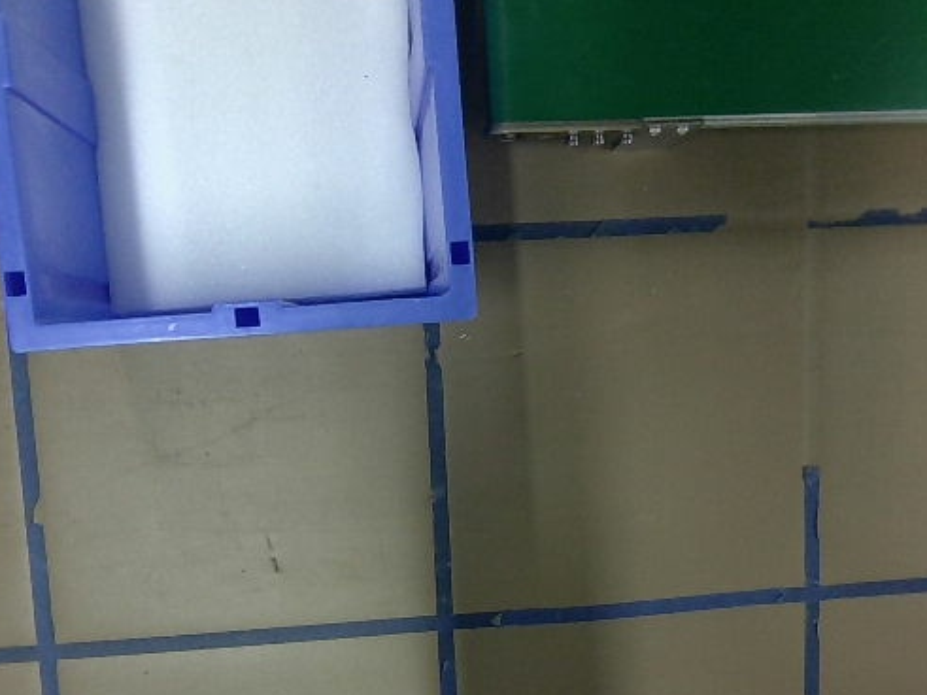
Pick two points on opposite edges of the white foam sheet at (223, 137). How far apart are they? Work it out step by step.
True span ≈ 16.6 cm
Opposite edges: (98, 147), (411, 123)
Span in the image = sqrt((411 - 98)^2 + (147 - 123)^2) = 314 px
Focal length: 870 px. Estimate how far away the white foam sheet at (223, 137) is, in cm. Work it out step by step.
Depth = focal length * true span / span in the image = 870 * 16.6 / 314 = 46.0 cm
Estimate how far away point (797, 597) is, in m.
0.560
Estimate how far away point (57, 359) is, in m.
0.504
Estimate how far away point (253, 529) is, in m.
0.524
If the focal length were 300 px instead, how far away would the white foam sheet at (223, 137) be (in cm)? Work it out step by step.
Depth = focal length * true span / span in the image = 300 * 16.6 / 314 = 15.9 cm
